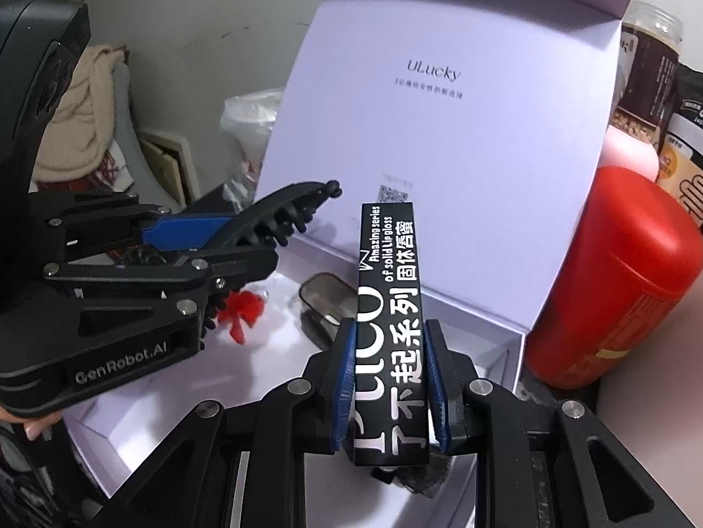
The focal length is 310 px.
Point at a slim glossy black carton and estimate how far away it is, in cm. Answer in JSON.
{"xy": [390, 329], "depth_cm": 11.2}
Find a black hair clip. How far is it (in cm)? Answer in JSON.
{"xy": [286, 209], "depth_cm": 15.4}
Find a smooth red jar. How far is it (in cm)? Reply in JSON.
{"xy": [625, 275], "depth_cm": 12.9}
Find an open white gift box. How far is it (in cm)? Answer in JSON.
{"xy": [496, 343], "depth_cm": 19.1}
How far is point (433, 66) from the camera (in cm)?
17.0
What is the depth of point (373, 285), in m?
0.124
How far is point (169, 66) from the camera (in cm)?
54.0
